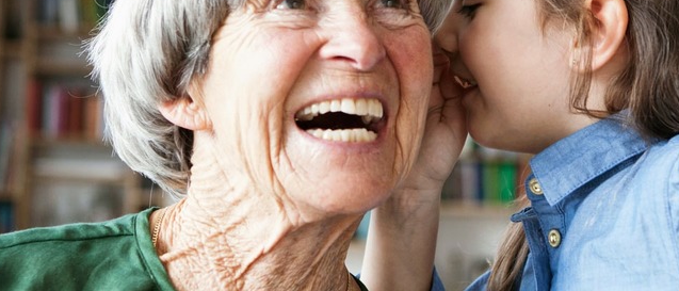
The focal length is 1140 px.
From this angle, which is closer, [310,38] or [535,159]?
[310,38]

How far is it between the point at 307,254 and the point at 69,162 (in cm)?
615

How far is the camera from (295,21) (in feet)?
4.26

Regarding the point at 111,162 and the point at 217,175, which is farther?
the point at 111,162

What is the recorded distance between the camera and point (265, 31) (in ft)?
4.23

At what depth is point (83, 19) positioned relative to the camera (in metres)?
7.09

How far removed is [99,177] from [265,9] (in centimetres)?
598

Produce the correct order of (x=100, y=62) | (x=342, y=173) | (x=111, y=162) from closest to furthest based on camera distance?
(x=342, y=173)
(x=100, y=62)
(x=111, y=162)

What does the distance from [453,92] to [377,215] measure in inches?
8.9

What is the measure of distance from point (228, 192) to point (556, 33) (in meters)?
0.53

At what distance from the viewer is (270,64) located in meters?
1.28

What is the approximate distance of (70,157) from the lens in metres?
7.37

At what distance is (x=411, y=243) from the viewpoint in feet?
5.69

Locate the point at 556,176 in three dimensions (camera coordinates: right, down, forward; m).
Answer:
(0.30, 0.04, 1.56)

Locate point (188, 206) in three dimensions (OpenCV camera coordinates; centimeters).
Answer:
(-19, 8, 144)

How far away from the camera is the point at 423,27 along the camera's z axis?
4.62 ft

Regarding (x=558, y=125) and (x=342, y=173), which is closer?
(x=342, y=173)

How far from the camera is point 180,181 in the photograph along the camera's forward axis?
159 cm

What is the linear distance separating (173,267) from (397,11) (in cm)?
42

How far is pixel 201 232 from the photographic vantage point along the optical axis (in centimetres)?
140

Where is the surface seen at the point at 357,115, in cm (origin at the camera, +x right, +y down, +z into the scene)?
(2, -4, 135)

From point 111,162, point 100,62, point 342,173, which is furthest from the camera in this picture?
point 111,162

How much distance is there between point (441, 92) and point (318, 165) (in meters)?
0.52
